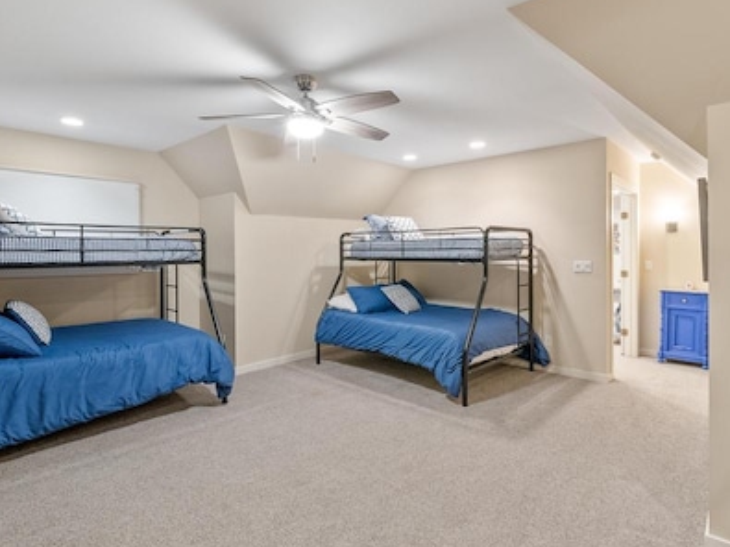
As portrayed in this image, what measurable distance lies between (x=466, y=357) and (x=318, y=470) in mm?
1490

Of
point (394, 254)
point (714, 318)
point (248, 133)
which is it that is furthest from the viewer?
point (394, 254)

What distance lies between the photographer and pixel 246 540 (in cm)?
187

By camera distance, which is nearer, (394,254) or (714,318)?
(714,318)

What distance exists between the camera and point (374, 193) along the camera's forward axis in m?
5.16

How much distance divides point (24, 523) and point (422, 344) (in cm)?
266

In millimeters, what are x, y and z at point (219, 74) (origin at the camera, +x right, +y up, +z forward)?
(-869, 1191, 2418)

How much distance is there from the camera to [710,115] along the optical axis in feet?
5.45

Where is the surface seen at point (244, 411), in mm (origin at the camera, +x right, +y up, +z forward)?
(-941, -1064, 3306)

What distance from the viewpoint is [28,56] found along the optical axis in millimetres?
2196

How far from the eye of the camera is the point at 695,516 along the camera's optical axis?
1968 mm

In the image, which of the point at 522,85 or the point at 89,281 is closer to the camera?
the point at 522,85

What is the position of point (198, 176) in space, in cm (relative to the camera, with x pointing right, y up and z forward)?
(-173, 102, 428)

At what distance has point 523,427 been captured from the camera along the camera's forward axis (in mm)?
2956

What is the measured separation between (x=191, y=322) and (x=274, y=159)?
1.95 m

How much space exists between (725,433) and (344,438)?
2008mm

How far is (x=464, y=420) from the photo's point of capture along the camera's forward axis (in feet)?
10.1

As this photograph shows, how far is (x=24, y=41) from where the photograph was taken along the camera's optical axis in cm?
204

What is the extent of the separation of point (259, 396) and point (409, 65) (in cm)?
285

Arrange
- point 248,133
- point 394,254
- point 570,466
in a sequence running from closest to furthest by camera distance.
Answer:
point 570,466
point 248,133
point 394,254

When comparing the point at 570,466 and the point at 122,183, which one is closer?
the point at 570,466

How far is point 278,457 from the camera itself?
2.59 m

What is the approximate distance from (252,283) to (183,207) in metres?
1.15
